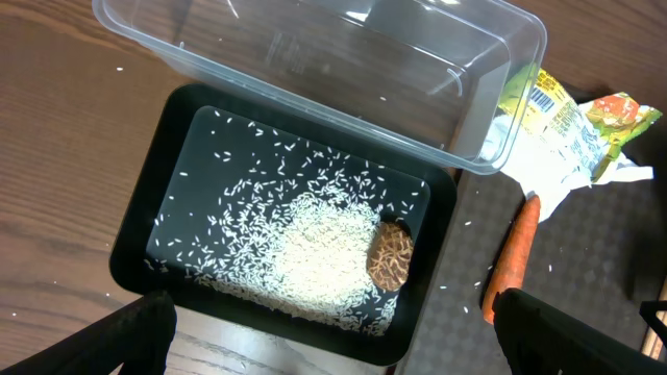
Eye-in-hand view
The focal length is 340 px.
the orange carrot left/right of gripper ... right
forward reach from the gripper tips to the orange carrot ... 197 millimeters
